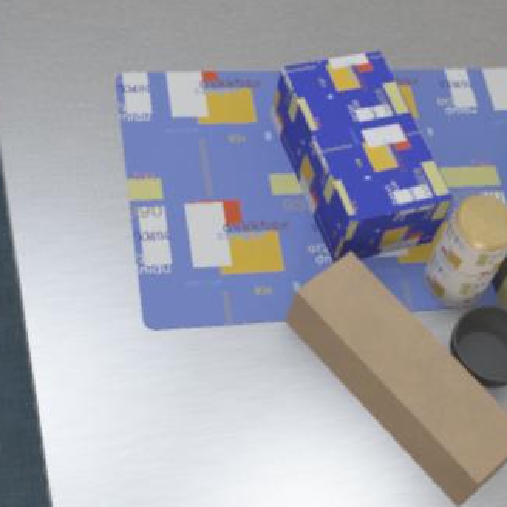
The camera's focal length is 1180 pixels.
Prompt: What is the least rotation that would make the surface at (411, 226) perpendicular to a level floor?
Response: 0 deg.

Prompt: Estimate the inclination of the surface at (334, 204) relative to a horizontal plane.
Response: 89 deg.

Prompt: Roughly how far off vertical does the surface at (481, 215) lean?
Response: 90 deg.

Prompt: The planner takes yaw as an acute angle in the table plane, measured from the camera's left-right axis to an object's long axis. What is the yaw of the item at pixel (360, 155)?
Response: 71 deg.

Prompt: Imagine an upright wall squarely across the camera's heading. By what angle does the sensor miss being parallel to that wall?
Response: 58 deg.

